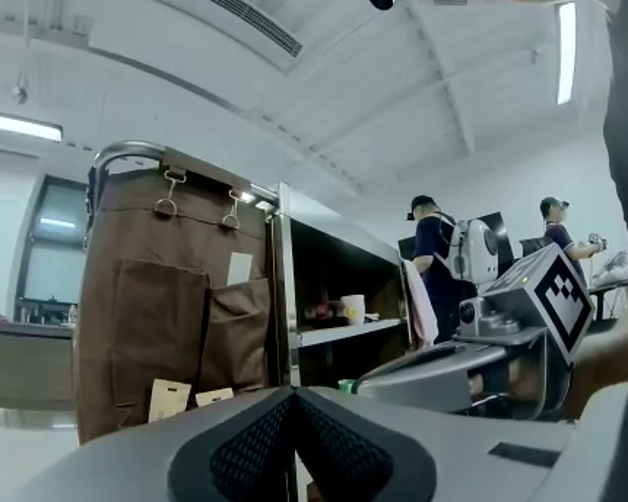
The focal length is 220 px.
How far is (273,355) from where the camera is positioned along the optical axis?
1.154 feet

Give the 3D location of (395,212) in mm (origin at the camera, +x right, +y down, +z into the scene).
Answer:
(1413, -691, 3770)

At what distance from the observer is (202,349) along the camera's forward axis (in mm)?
250

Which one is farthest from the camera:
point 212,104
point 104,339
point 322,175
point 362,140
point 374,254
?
point 322,175

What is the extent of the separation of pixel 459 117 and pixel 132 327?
140.81 inches

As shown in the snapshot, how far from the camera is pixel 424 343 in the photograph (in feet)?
3.232

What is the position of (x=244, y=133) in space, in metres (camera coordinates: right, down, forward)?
(-0.812, -1.436, 2.461)

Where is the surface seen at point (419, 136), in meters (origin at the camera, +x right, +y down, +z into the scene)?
(1.504, -1.652, 2.871)

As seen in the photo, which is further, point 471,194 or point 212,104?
point 471,194

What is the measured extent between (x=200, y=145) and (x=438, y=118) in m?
3.062

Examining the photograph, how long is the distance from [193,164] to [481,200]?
3918 mm

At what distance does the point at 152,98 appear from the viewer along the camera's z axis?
1.691 metres

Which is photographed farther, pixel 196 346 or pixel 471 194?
pixel 471 194

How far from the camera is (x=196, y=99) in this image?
6.038 ft

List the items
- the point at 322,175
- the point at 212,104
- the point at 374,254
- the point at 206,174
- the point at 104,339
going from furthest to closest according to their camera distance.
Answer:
the point at 322,175
the point at 212,104
the point at 374,254
the point at 206,174
the point at 104,339

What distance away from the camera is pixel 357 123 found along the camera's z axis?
2655 millimetres

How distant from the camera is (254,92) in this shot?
188.7 centimetres

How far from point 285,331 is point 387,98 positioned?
286.4 centimetres

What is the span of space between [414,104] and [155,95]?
2.816 metres

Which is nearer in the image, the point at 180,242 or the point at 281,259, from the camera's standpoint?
the point at 180,242

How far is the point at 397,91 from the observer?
7.161 feet

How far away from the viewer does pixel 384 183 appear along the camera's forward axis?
13.038 ft

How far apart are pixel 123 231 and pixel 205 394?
0.804ft
